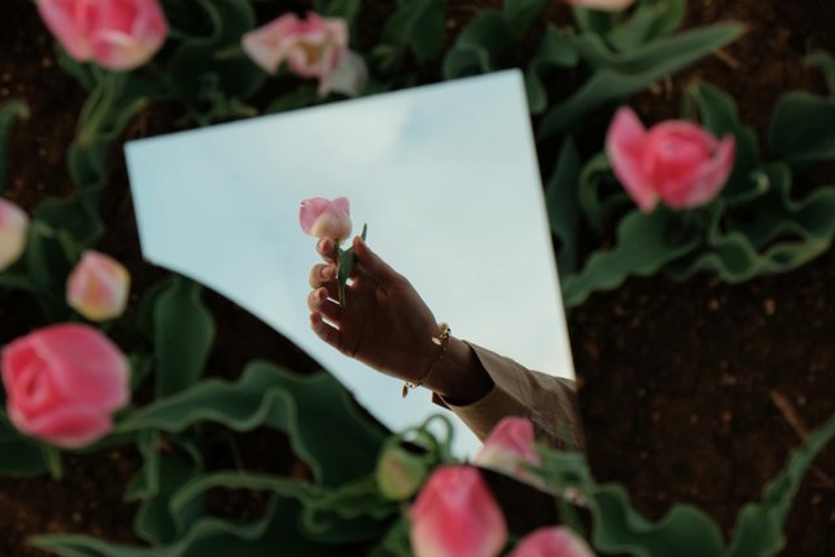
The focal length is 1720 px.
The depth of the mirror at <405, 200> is 0.974 m.
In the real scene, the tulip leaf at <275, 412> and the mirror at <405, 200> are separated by 0.153 m, point to point.
